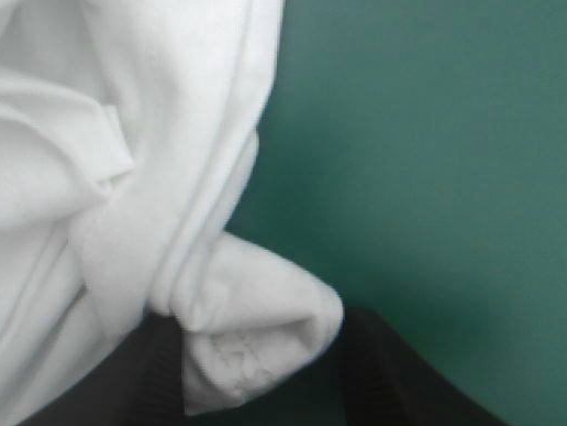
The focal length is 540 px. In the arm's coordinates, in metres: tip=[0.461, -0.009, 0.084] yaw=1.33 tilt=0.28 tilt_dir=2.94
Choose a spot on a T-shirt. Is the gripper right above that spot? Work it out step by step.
T-shirt: at (259, 328)
Where the gripper would land: (264, 345)
Error right in the image: about 0.000 m
Error up in the image: about 0.006 m
Image right, in the arm's axes = (cos(yaw), sin(yaw)) = (cos(1.33), sin(1.33)) = (0.238, 0.971)
Image up, in the arm's axes = (-sin(yaw), cos(yaw)) = (-0.971, 0.238)
Move = error right * image right + error up * image up = 0.000 * (0.238, 0.971) + 0.006 * (-0.971, 0.238) = (-0.006, 0.001) m
Goal = tip + move = (0.461, -0.009) + (-0.006, 0.001) = (0.455, -0.008) m
Length of the move = sqrt((-0.006)^2 + 0.001^2) = 0.006 m
Lined up (within 0.02 m)? 0.006 < 0.02, so yes
